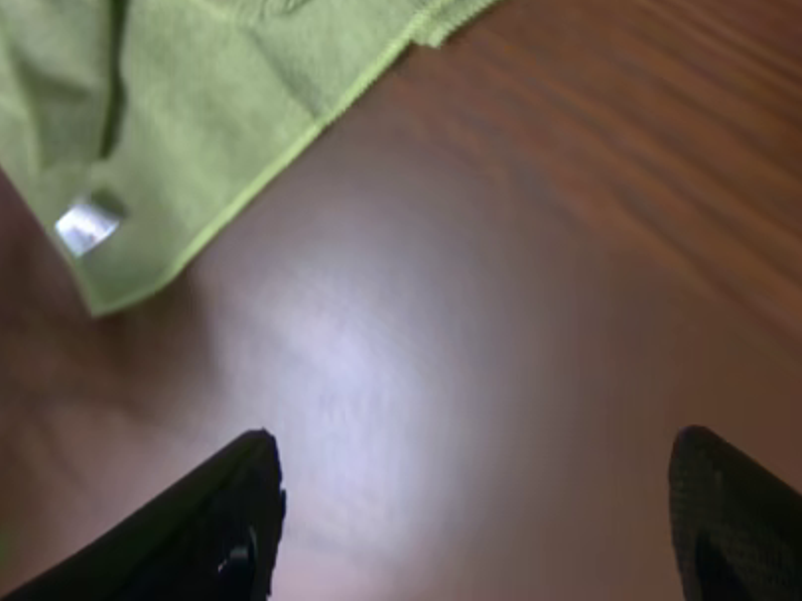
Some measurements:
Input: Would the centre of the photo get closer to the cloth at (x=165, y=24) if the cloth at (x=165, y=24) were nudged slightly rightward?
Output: Yes.
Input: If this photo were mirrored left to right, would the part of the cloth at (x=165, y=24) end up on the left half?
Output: No.
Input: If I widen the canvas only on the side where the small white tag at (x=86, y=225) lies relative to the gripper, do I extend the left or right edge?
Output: Left.
